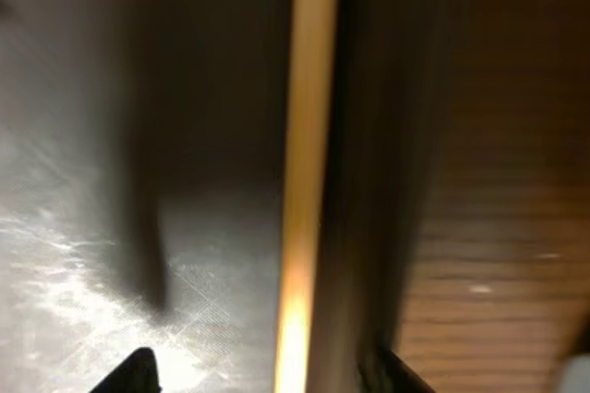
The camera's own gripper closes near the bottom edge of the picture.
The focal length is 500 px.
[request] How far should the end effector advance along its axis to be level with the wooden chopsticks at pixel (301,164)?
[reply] 1.3 centimeters from the fingertips.
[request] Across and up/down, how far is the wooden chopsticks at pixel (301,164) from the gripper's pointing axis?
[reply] It's 0.9 centimeters to the right and 4.1 centimeters up.
